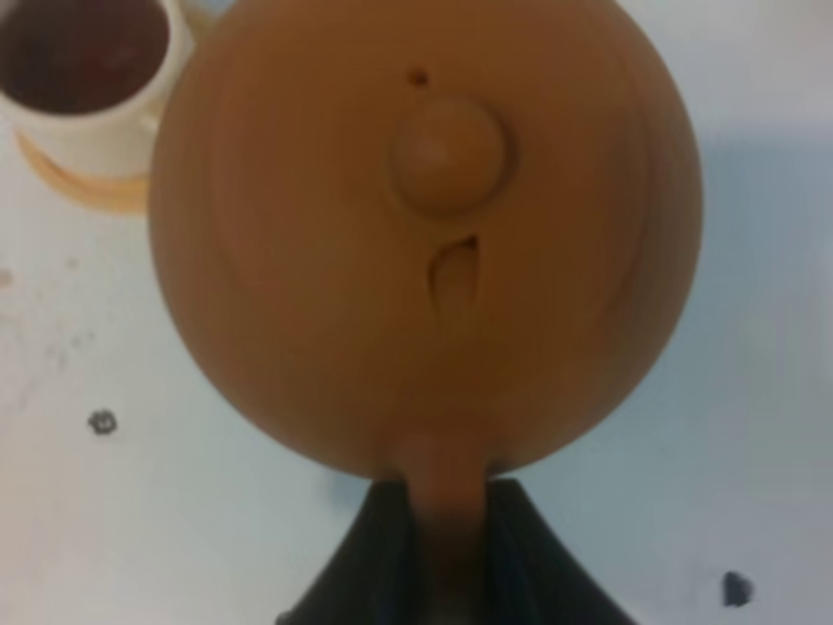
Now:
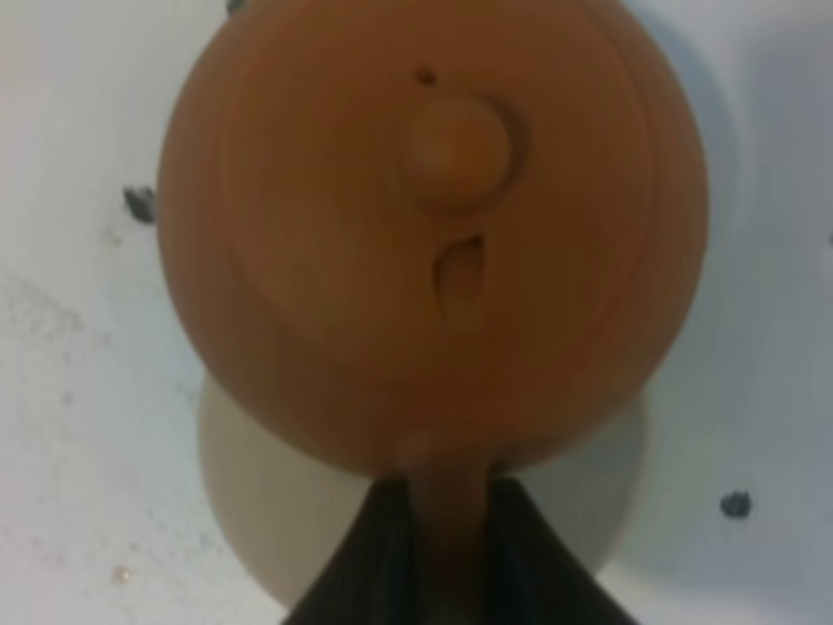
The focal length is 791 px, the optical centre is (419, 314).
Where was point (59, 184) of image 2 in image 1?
out of view
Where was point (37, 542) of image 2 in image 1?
out of view
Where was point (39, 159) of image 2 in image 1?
out of view
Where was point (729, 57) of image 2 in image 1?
out of view
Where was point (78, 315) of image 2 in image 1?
out of view
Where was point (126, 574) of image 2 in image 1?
out of view
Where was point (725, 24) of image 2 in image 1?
out of view
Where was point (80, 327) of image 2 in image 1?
out of view
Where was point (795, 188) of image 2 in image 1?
out of view
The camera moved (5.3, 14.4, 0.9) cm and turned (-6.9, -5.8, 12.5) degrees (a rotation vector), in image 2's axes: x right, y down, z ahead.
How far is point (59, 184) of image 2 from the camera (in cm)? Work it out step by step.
Same point in image 1: out of view, so can't triangulate
Estimated depth: about 21.5 cm
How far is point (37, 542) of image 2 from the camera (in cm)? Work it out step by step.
Same point in image 1: out of view, so can't triangulate
Estimated depth: about 20.8 cm
